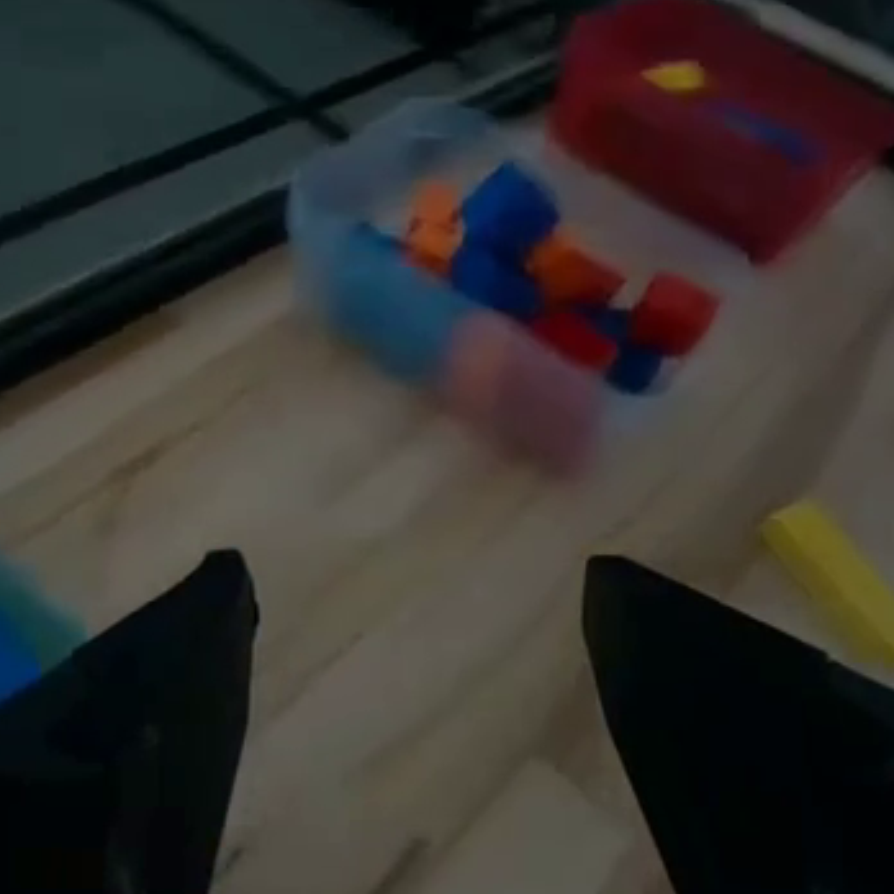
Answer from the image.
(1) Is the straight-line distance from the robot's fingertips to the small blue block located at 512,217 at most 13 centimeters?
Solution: Nope
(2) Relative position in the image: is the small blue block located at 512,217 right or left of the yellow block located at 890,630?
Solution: left
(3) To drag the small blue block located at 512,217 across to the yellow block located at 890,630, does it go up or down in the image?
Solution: down
